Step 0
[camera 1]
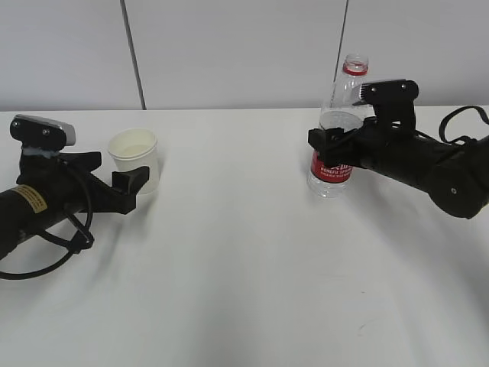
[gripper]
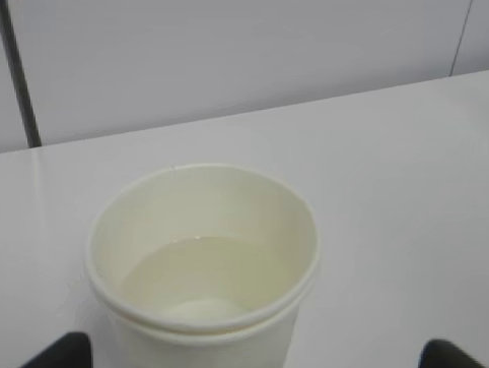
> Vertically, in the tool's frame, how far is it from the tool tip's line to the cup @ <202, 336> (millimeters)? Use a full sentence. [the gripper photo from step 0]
Measured in the wrist cam image, the cup @ <202, 336>'s vertical distance from the end effector's aim line is 5 mm up.
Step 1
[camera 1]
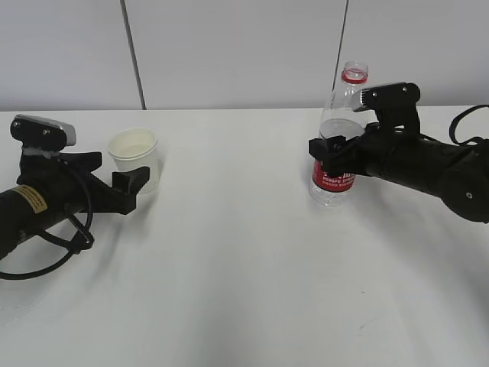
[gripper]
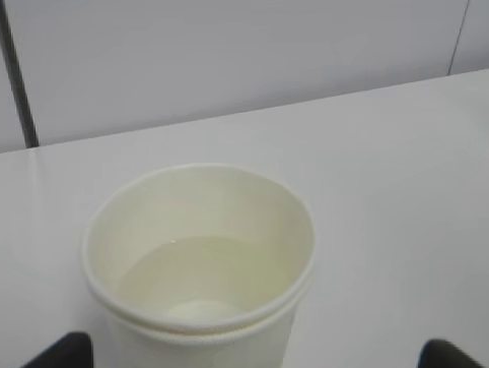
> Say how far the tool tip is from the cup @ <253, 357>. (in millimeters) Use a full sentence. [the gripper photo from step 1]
The separation between the fingertips and the cup @ <253, 357> measures 18 mm.
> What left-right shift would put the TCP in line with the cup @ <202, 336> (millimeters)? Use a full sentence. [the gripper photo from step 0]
In the left-right direction, the cup @ <202, 336> is displaced from the claw by 14 mm left.
